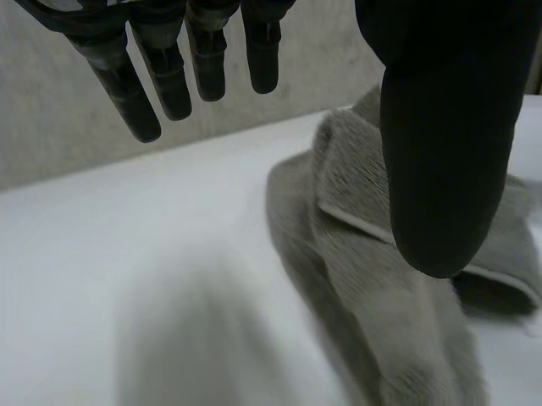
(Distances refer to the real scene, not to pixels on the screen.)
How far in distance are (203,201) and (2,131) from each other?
1.343ft

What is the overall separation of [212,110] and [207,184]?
24.9 cm

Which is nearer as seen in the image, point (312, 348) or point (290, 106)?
point (312, 348)

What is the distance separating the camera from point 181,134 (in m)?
0.730

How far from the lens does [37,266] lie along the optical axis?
415 millimetres

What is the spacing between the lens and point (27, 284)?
0.388m

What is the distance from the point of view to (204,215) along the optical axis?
486 millimetres

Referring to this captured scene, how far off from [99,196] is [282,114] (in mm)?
454

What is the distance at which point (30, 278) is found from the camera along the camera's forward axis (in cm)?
39.7

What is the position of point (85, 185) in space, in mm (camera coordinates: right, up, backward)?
(-343, 37, -609)

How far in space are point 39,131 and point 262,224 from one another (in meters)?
0.487

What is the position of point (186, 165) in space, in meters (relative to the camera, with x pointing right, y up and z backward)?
(-0.165, 0.079, -0.644)

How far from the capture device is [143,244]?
0.440 meters

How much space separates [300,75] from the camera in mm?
797

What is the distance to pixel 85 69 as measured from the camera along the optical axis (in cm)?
61.5

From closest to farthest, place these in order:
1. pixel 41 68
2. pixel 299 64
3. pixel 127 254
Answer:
pixel 127 254
pixel 41 68
pixel 299 64

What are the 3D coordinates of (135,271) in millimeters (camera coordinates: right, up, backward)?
(-163, -79, -396)

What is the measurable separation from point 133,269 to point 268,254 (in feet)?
0.536

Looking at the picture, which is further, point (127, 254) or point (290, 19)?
point (290, 19)

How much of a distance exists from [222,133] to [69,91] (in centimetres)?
30.7

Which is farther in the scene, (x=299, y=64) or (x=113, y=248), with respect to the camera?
(x=299, y=64)

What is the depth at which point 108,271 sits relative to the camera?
1.313 feet

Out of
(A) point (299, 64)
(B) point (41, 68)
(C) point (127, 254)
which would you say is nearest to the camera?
(C) point (127, 254)
